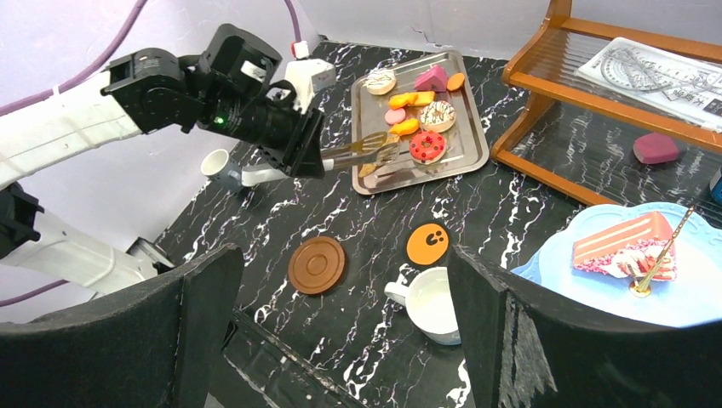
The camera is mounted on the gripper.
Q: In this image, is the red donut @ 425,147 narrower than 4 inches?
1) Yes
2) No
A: 1)
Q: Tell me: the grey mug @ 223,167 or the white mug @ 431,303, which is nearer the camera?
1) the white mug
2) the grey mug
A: 1)
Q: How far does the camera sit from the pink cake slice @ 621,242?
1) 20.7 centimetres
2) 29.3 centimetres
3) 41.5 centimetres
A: 2)
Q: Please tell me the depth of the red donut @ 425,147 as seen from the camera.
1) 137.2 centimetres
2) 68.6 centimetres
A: 2)
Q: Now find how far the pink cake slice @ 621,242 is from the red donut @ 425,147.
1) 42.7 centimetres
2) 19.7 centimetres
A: 1)
